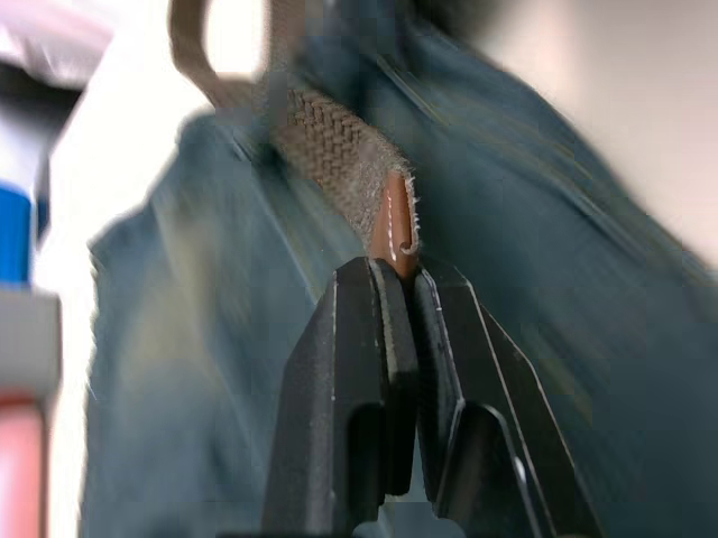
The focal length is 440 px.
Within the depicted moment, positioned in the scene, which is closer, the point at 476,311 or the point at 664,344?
the point at 476,311

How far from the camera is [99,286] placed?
1.165 ft

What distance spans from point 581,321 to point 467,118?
2.91 inches

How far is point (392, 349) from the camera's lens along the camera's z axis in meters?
0.064

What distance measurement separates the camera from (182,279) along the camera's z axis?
253 mm

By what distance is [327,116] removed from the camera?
0.143 metres

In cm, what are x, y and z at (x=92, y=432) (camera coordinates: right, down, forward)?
(-17.7, 11.1, 29.6)

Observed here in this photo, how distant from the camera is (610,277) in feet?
0.352

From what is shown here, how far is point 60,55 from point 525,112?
786 mm

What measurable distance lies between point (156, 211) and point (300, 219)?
16.1 cm

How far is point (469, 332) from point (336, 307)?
0.021 meters

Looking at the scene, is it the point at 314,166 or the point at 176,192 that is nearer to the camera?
the point at 314,166

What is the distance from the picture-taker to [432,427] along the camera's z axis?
0.208 ft

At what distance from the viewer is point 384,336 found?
6.6 centimetres

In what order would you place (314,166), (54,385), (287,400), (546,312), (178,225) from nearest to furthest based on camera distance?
(287,400), (546,312), (314,166), (178,225), (54,385)

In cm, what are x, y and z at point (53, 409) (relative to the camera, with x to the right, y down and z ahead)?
(-26.3, 12.3, 38.1)

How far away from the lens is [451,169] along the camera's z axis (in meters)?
0.141

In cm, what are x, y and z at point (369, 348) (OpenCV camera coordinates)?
(0.2, 1.1, 6.3)

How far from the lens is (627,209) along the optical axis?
110 millimetres

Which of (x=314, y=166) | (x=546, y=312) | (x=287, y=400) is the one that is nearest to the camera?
(x=287, y=400)

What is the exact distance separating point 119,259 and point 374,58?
27.0cm

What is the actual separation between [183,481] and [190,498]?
0.033 ft
